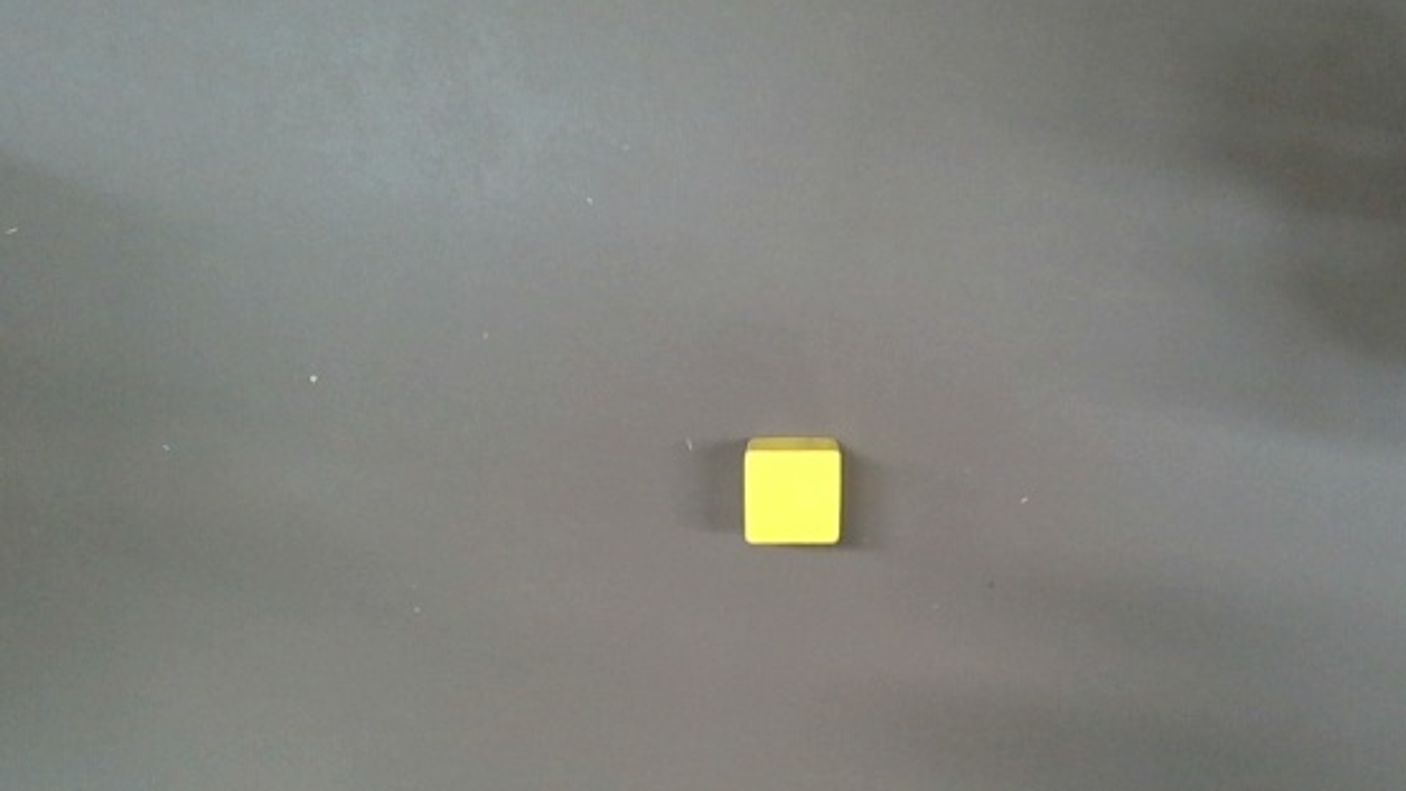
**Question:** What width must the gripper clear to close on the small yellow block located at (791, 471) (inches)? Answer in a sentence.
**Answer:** The estimated width of the small yellow block located at (791, 471) is 1.9 in.

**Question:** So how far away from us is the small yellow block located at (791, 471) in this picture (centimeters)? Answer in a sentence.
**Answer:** The depth of the small yellow block located at (791, 471) is 51.2 cm.

